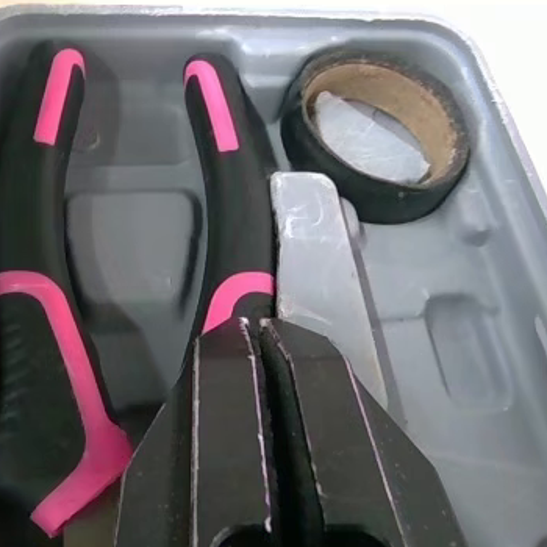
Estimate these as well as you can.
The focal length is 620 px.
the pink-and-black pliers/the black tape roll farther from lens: The black tape roll
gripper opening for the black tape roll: 0.039m
